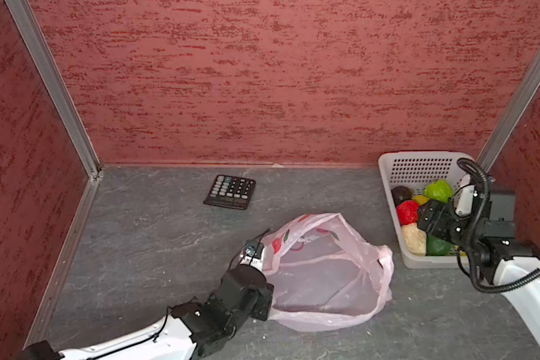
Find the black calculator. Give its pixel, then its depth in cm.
(232, 191), 115.3 cm
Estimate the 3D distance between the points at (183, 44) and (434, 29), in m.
0.588
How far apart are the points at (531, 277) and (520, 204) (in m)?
0.662
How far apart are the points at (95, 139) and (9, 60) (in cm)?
34.1
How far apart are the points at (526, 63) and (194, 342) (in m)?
1.033
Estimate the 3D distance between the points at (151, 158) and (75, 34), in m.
0.410
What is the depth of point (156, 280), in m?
0.994
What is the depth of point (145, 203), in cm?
115.4
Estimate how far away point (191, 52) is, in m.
0.981
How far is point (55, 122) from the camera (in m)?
1.079
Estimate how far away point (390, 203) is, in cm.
102.3
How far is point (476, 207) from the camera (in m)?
0.680
